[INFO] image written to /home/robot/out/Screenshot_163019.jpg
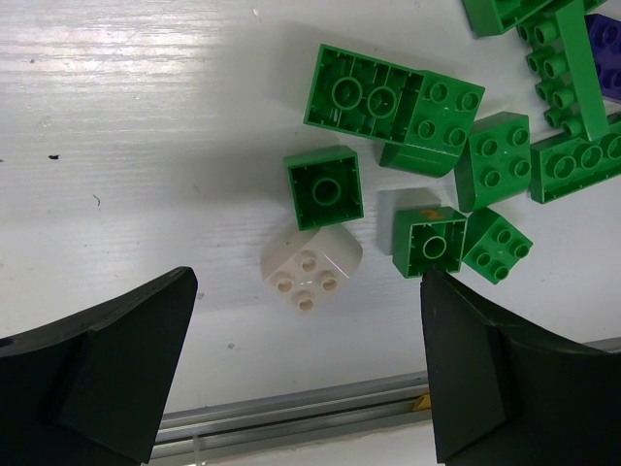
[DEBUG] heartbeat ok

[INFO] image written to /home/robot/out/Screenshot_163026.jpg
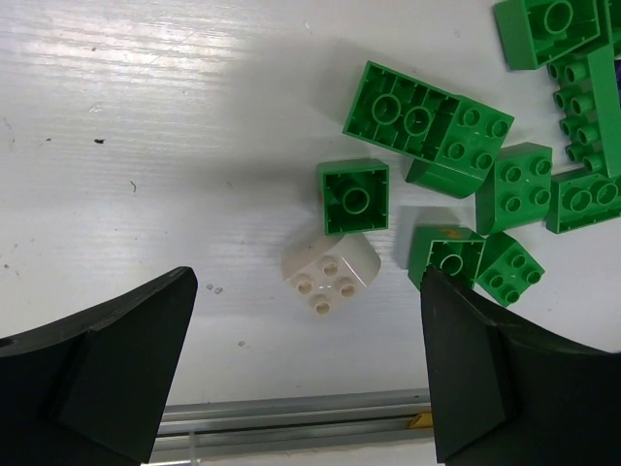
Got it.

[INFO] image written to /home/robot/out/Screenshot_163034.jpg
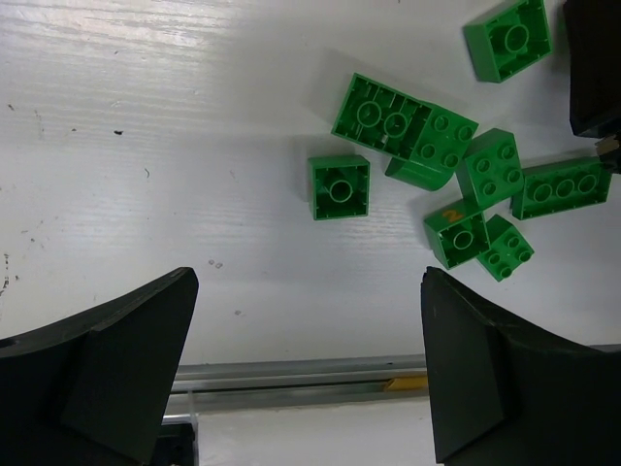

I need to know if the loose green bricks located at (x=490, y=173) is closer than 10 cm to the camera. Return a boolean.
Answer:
False
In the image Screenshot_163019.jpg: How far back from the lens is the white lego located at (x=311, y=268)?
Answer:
18.9 cm
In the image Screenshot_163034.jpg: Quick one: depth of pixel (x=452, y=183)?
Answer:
24.4 cm
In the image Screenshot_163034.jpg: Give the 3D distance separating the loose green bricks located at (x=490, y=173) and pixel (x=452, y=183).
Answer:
2.5 cm
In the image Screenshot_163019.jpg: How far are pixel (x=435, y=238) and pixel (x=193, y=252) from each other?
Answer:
12.5 cm
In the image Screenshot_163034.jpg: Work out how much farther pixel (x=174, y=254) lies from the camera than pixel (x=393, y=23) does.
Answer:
3.6 cm
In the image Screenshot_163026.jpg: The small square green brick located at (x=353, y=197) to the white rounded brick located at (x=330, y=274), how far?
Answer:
4.0 cm
